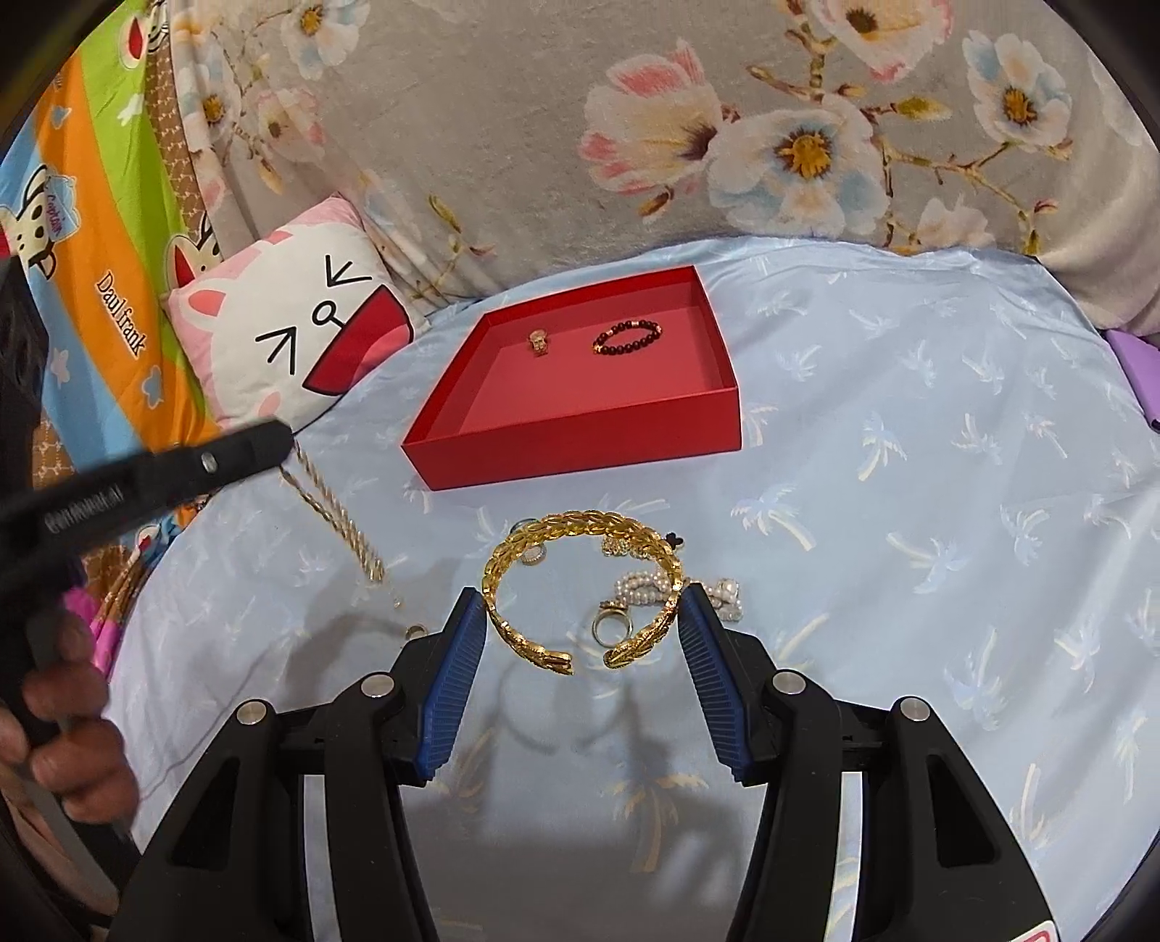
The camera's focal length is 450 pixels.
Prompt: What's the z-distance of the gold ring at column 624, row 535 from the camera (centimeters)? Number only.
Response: 14.5

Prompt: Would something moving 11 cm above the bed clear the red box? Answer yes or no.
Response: yes

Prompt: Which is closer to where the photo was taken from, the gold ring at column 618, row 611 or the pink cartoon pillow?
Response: gold ring

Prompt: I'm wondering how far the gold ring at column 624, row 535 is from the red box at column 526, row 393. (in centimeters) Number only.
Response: 29.4

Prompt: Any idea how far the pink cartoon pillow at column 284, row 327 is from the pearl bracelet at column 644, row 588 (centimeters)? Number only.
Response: 57.0

